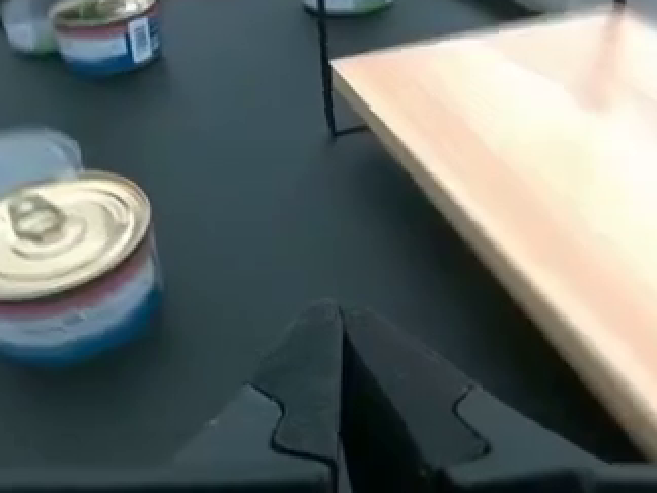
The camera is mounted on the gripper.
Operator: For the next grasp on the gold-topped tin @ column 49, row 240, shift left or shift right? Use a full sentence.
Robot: Aligning the TCP with the gold-topped tin @ column 49, row 240 requires a shift to the left.
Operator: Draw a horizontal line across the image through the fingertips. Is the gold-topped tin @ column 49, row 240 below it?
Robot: No.
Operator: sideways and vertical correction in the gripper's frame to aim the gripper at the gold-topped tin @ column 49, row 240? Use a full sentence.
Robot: In the end effector's frame, pointing the fingers straight at the gold-topped tin @ column 49, row 240 calls for a shift of 104 millimetres left and 47 millimetres down.
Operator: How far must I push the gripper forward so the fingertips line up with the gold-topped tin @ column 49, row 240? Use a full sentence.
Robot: The gold-topped tin @ column 49, row 240 lies ahead of the gripper tips, along the gripper axis, by 151 millimetres.
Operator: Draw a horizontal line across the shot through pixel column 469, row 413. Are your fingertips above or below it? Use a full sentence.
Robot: In the shot, the fingertips are above pixel column 469, row 413.
